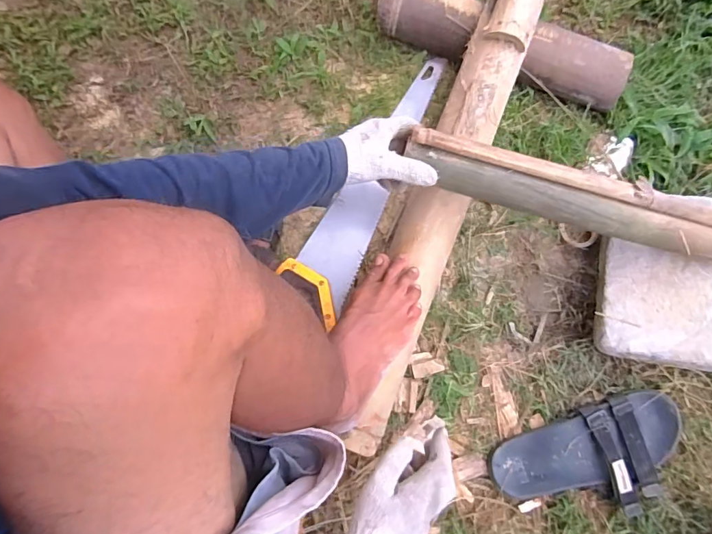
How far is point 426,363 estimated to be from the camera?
70.2 centimetres

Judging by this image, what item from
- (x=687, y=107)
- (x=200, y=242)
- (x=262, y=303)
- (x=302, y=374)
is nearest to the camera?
(x=200, y=242)

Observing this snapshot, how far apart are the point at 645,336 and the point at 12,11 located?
3.921 ft

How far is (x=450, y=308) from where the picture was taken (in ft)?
2.372

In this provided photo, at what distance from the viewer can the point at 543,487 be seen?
25.37 inches

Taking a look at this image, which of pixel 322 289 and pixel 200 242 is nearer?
pixel 200 242

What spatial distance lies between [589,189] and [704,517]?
470 mm

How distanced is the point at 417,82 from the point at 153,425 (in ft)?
2.455

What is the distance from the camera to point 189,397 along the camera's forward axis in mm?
218

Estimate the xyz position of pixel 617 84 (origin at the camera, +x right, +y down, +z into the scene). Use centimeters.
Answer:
(44.3, -30.7, 72.5)

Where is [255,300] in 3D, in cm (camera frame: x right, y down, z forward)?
(-5.0, 1.7, 24.3)

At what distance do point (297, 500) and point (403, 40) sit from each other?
761 millimetres

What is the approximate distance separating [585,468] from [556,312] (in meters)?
0.237

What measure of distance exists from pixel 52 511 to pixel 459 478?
23.25 inches

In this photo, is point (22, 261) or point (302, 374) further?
point (302, 374)

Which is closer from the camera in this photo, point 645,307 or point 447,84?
point 645,307

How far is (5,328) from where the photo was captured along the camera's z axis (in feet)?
0.576

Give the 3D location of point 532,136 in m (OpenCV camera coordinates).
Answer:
(0.313, -0.229, 0.772)

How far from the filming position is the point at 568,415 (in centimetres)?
66.2

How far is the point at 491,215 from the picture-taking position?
2.454 feet

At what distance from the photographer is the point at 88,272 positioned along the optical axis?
0.186 meters

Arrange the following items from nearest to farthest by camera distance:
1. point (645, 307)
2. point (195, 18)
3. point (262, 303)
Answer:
1. point (262, 303)
2. point (645, 307)
3. point (195, 18)

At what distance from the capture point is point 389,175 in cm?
55.8
